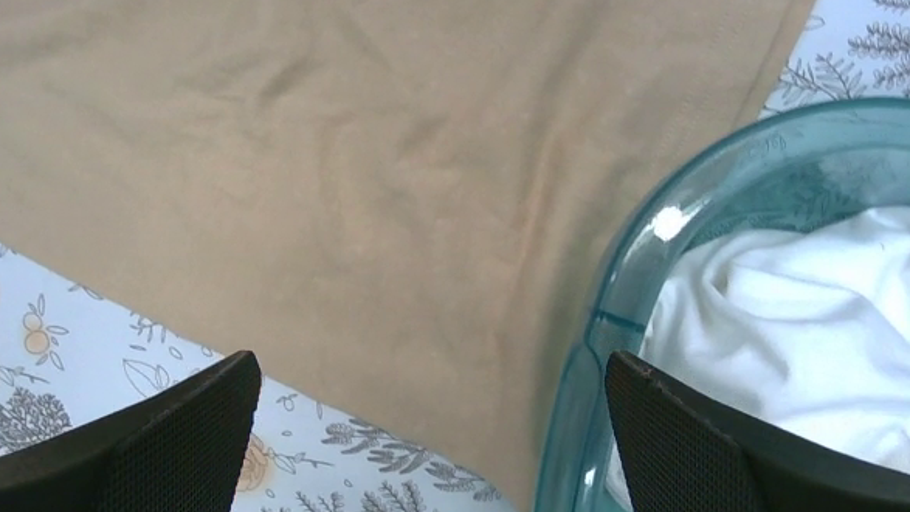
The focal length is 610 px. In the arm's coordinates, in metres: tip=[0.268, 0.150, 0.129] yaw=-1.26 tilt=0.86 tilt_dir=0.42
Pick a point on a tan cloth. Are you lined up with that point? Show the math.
Tan cloth: pixel (351, 145)
Spot straight below the gripper: (465, 325)
Offset right in the image ~ -0.051 m
Offset up in the image ~ 0.078 m
Image right, in the arm's axes = (cos(yaw), sin(yaw)) = (cos(-1.26), sin(-1.26)) = (0.306, -0.952)
Image up, in the arm's axes = (-sin(yaw), cos(yaw)) = (0.952, 0.306)
Move = offset right * image right + offset up * image up = -0.051 * (0.306, -0.952) + 0.078 * (0.952, 0.306) = (0.059, 0.072) m
New position = tip + move = (0.268, 0.150) + (0.059, 0.072) = (0.327, 0.222) m
Distance to move = sqrt(0.059**2 + 0.072**2) = 0.093 m
Lined up (within 0.02 m)? 0.093 >= 0.02, so no
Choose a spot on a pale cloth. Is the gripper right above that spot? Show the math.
Pale cloth: pixel (802, 331)
Spot straight below the gripper: (465, 325)
Offset right in the image ~ 0.105 m
Offset up in the image ~ 0.006 m
Image right, in the arm's axes = (cos(yaw), sin(yaw)) = (cos(-1.26), sin(-1.26)) = (0.306, -0.952)
Image up, in the arm's axes = (-sin(yaw), cos(yaw)) = (0.952, 0.306)
Move = offset right * image right + offset up * image up = 0.105 * (0.306, -0.952) + 0.006 * (0.952, 0.306) = (0.038, -0.098) m
New position = tip + move = (0.268, 0.150) + (0.038, -0.098) = (0.306, 0.052) m
Distance to move = sqrt(0.038**2 + (-0.098)**2) = 0.105 m
Lined up (within 0.02 m)? 0.105 >= 0.02, so no
